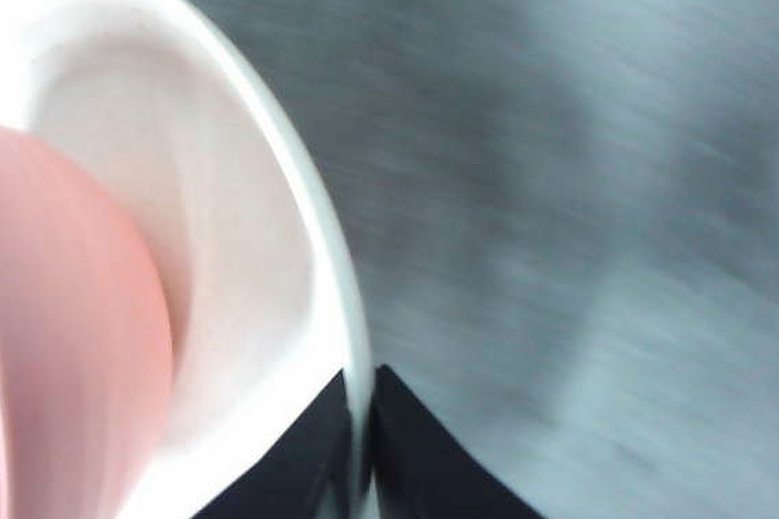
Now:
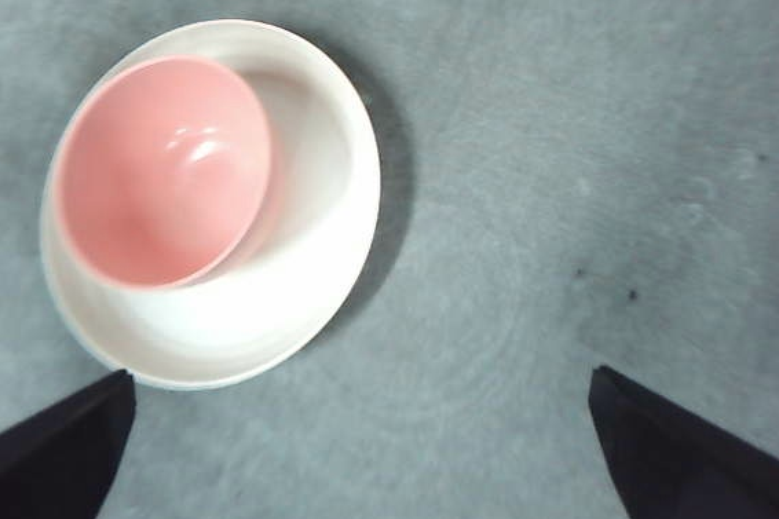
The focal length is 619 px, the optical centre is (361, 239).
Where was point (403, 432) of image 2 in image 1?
out of view
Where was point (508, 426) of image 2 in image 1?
out of view
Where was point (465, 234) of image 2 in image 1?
hidden
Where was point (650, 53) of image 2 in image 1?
out of view
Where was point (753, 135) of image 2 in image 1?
out of view
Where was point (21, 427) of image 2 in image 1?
on the gripper
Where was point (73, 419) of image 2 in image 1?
on the gripper
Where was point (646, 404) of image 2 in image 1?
on the gripper
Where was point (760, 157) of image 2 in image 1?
out of view
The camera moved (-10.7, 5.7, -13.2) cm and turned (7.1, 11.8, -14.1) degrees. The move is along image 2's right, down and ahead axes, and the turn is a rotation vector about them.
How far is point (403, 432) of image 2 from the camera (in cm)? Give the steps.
In image 1: out of view, so can't triangulate
Estimated depth ≈ 30.0 cm
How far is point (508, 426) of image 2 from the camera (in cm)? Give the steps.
In image 1: out of view, so can't triangulate
Estimated depth ≈ 28.8 cm
